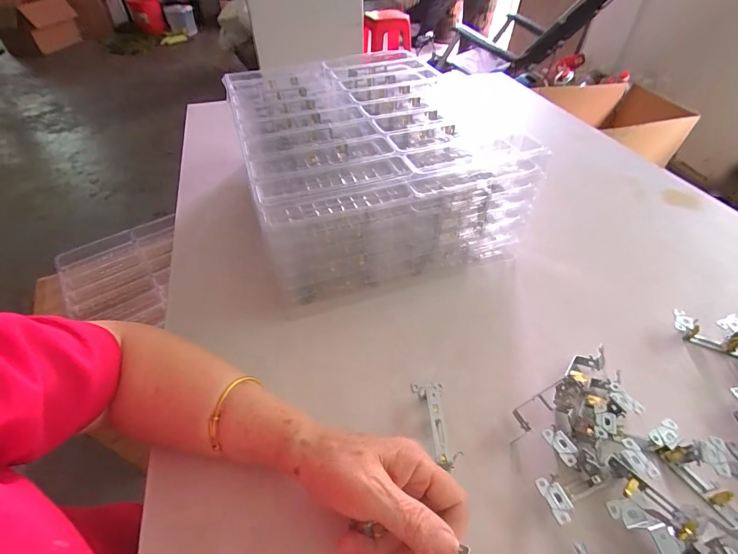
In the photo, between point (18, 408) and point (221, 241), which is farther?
point (221, 241)

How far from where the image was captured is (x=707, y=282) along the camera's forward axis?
19.09 inches

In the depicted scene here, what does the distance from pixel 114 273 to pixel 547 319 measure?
932 mm

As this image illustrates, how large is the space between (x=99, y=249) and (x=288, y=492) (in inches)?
35.54

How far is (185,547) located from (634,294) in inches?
22.30

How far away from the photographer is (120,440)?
858mm

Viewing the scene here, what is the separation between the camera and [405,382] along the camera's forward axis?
1.276 feet

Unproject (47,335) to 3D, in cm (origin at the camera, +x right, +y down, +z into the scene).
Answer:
(-23.2, 4.2, 25.8)

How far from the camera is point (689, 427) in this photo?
367mm

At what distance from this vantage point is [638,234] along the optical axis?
1.872ft

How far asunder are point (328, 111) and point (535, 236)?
37.0cm

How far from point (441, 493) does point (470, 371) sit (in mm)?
161

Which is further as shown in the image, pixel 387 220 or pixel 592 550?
pixel 387 220

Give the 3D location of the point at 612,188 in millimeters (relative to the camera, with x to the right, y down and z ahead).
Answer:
(464, -168, 679)

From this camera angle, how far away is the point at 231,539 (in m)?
0.289

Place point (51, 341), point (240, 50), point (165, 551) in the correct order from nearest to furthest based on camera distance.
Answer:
1. point (51, 341)
2. point (165, 551)
3. point (240, 50)

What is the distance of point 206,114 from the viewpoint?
2.770 feet

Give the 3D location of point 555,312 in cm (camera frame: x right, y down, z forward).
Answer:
(23.5, 4.5, 45.0)

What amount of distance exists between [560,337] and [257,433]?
348mm

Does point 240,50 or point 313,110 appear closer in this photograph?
point 313,110

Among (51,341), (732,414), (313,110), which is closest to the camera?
(51,341)

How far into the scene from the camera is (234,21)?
5.822 ft

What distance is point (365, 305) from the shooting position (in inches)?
18.23
